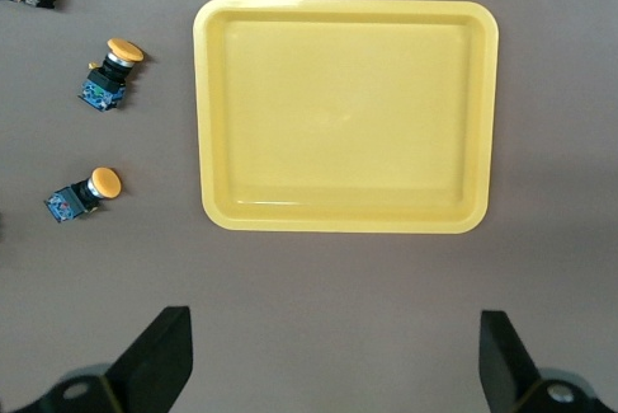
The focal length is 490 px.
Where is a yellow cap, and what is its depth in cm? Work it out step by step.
Pixel: (107, 183)
Endpoints: (94, 170), (118, 193)
Size in pixels = √((118 - 94)² + (193 - 170)²) = 33 px
True size ≈ 3.8 cm
Distance from the camera = focal length × true size / size in pixels = 490 × 3.8 / 33 = 56.4 cm
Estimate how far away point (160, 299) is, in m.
0.629
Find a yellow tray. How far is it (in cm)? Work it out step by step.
Pixel: (347, 111)
Endpoints: (198, 113), (491, 118)
Size in pixels = √((491 - 198)² + (118 - 113)²) = 293 px
True size ≈ 33.3 cm
Distance from the camera = focal length × true size / size in pixels = 490 × 33.3 / 293 = 55.7 cm
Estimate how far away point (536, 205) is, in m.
0.604
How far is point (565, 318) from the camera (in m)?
0.634
